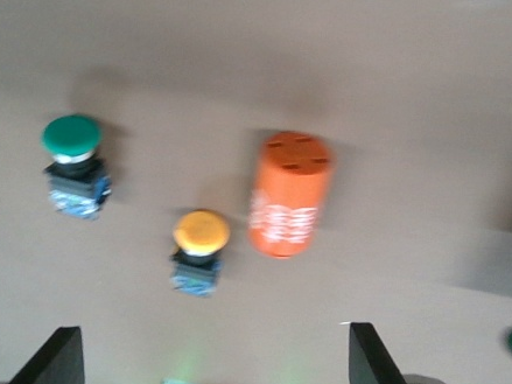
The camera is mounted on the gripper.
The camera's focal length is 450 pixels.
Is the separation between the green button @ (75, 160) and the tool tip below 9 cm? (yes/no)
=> no
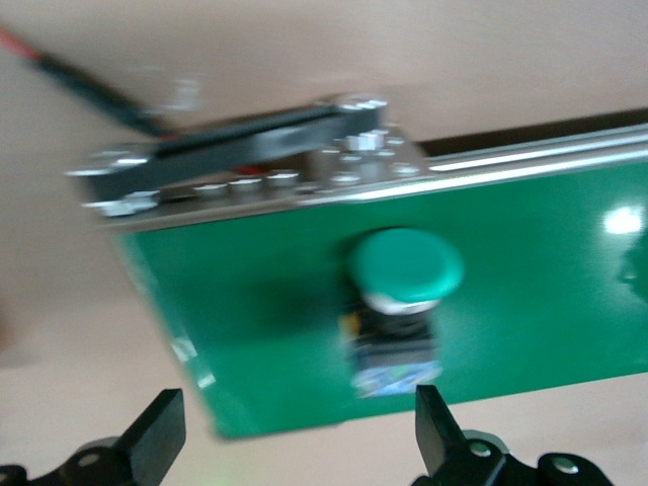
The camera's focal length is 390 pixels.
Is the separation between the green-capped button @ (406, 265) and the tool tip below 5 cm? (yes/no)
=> no
